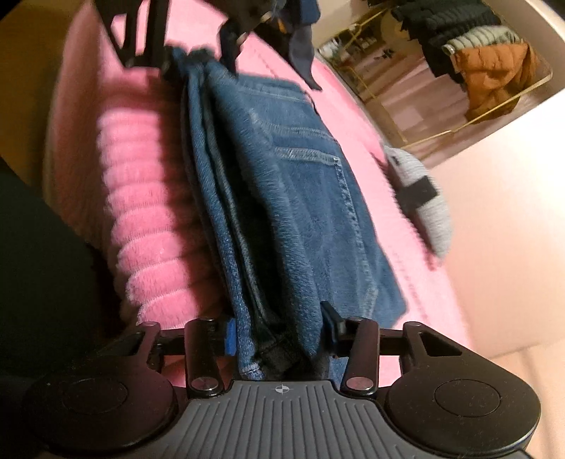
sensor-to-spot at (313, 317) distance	4 inches
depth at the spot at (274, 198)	4 inches
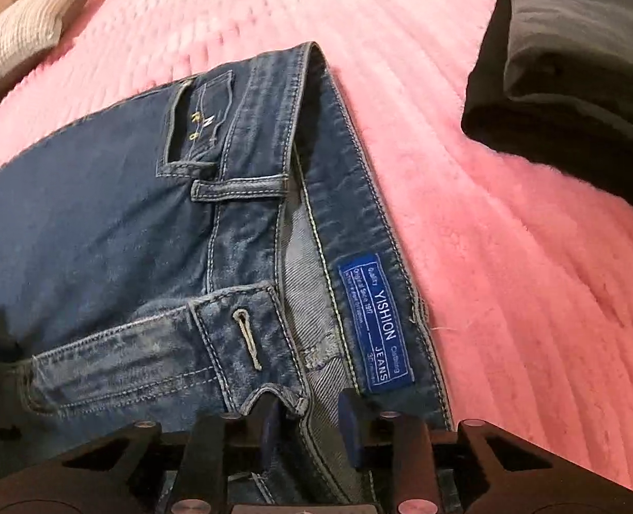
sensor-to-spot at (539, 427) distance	5 inches
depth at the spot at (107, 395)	6 inches
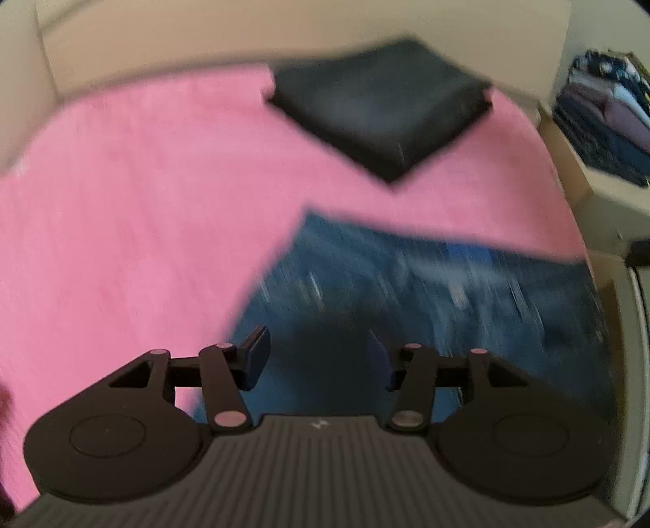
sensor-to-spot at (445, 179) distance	14 inches
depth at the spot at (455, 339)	10 inches
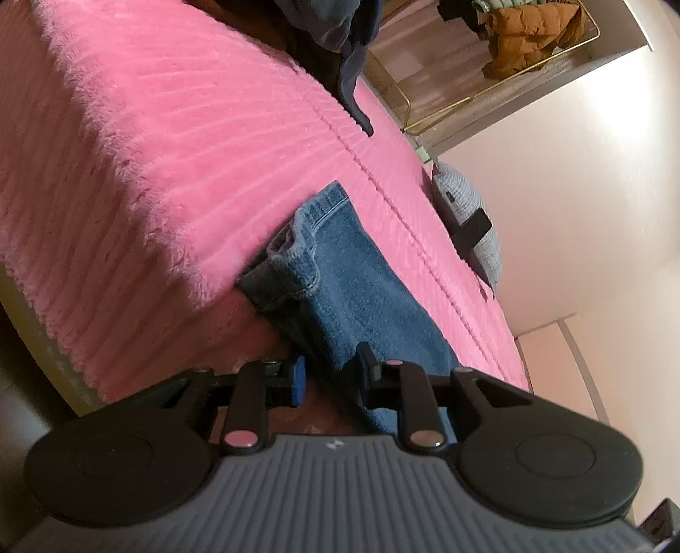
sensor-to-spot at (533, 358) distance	60 inches
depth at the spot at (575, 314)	60 inches
